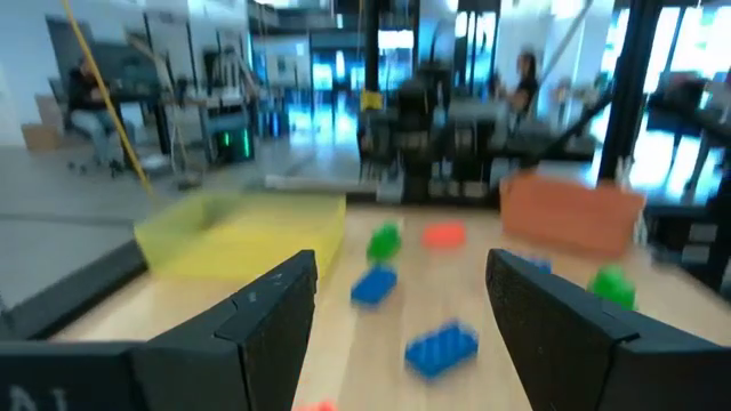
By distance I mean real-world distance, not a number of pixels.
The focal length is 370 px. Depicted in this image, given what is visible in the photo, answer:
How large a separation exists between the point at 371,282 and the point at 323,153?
412.1 centimetres

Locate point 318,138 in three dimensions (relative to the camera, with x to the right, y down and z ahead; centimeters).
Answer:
(-64.4, -91.2, 474.4)

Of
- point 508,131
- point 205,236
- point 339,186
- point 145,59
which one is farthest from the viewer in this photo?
point 145,59

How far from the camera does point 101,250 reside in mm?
2598

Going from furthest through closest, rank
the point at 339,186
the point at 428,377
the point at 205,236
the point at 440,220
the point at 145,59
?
the point at 145,59 → the point at 339,186 → the point at 440,220 → the point at 205,236 → the point at 428,377

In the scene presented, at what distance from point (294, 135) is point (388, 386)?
4.605m

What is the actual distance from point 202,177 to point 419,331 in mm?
4420

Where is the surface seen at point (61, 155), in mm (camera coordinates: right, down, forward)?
(-3975, -700, 4734)

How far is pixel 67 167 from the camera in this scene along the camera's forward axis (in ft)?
15.298

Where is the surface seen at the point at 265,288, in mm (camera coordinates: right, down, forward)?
(-22, 17, 81)

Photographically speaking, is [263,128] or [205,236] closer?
[205,236]

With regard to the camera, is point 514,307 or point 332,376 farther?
point 332,376

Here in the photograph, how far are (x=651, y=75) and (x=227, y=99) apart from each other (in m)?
4.597

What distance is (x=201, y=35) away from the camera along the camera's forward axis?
426.8 centimetres

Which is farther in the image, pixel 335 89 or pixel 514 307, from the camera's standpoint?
pixel 335 89

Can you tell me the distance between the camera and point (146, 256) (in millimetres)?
477

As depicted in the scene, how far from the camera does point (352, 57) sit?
14.362ft

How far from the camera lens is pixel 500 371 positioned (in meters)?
0.328

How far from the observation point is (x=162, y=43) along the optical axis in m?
4.141

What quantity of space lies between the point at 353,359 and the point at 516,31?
2.838m

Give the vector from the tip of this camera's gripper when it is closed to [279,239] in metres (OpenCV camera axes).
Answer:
(-0.117, 0.016, 0.335)

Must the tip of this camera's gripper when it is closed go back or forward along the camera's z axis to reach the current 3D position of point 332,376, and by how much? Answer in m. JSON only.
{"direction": "forward", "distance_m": 0.215}

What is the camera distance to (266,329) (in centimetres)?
6.9

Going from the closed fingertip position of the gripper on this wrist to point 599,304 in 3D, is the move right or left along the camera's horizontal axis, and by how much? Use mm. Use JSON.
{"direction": "right", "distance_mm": 34}

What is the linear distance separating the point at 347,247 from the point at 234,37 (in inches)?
179.11

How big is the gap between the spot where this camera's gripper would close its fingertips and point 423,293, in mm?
352

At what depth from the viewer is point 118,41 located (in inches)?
155.73
